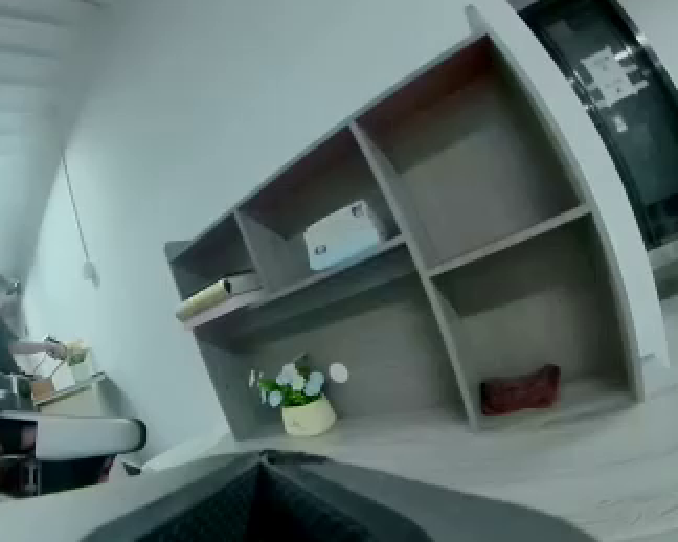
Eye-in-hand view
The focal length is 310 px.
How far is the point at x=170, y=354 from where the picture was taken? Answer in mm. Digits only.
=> 1138
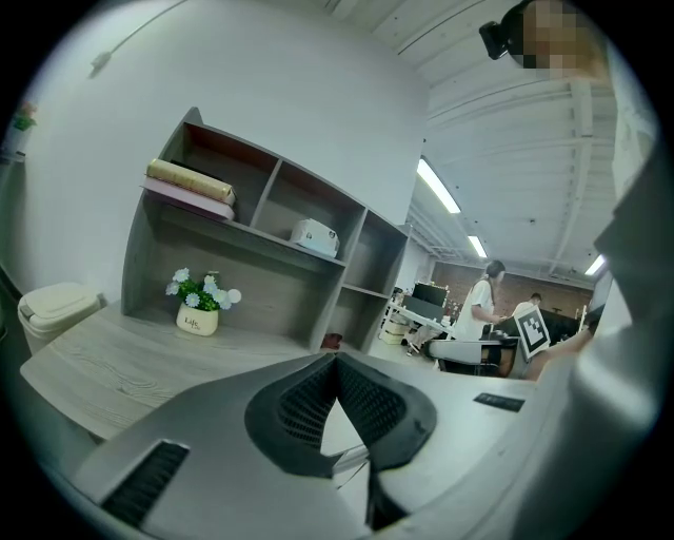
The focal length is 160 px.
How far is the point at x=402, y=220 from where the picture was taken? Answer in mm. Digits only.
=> 810
